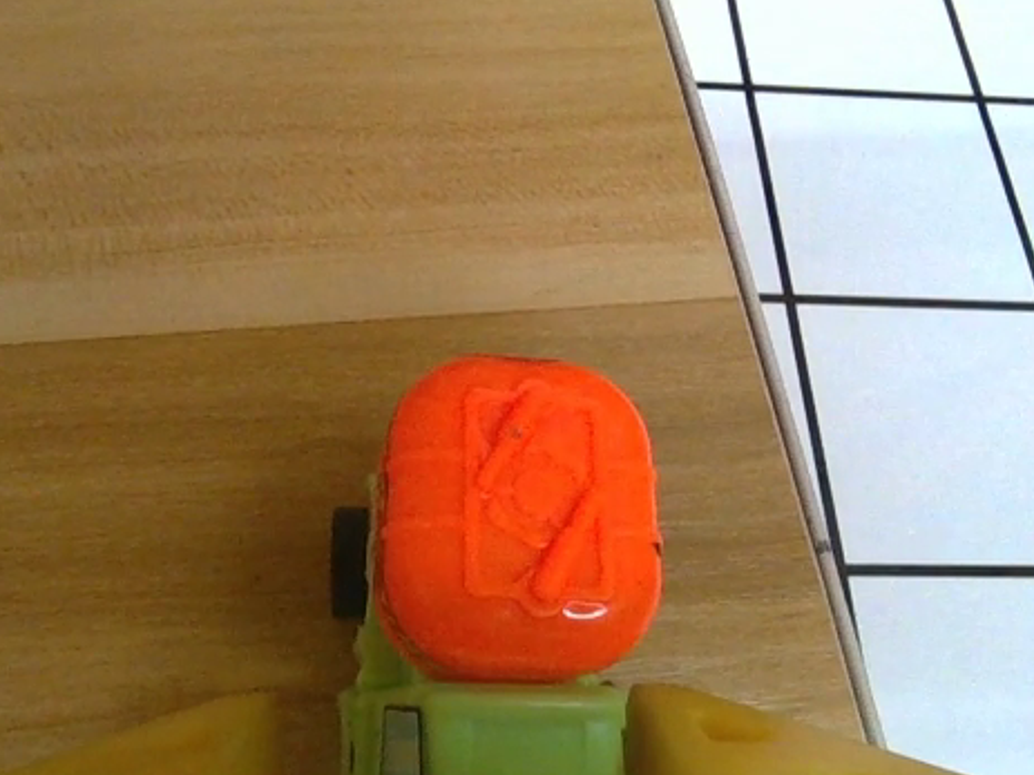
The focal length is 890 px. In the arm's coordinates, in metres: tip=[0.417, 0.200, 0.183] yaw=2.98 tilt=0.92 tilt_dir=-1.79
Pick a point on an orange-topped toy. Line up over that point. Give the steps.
Orange-topped toy: pixel (519, 546)
Where the gripper would land: (452, 736)
Offset right in the picture ≈ 0.004 m
Offset up in the picture ≈ 0.012 m
Picture right, in the arm's axes = (cos(yaw), sin(yaw)) = (cos(2.98), sin(2.98)) = (-0.987, 0.161)
Picture up, in the arm's axes = (-sin(yaw), cos(yaw)) = (-0.161, -0.987)
Move = offset right · picture right + offset up · picture up = 0.004 · (-0.987, 0.161) + 0.012 · (-0.161, -0.987) = (-0.006, -0.011) m
New position = tip + move = (0.417, 0.200) + (-0.006, -0.011) = (0.411, 0.189) m
Length of the move = √((-0.006)² + (-0.011)²) = 0.013 m
Already lined up (within 0.02 m)? 0.013 < 0.02, so yes
